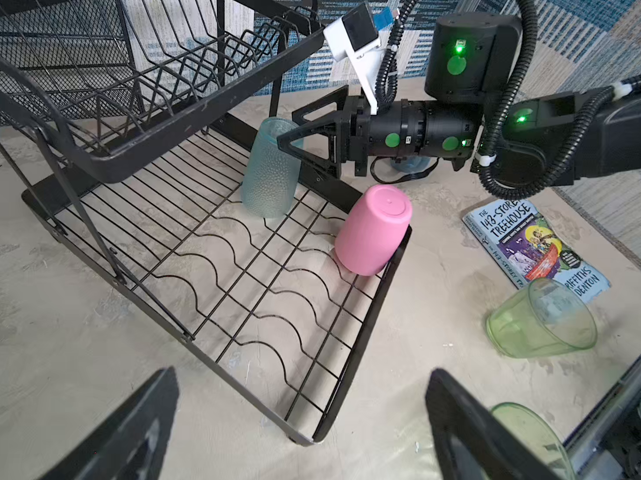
Along the tool's pointing axis, how far past the tip is the opaque pink cup?
a: 0.243 m
b: 0.463 m
=> a
What left-right shift would put the TCP in line with the opaque pink cup?
a: left: 0.081 m
b: right: 0.081 m
=> b
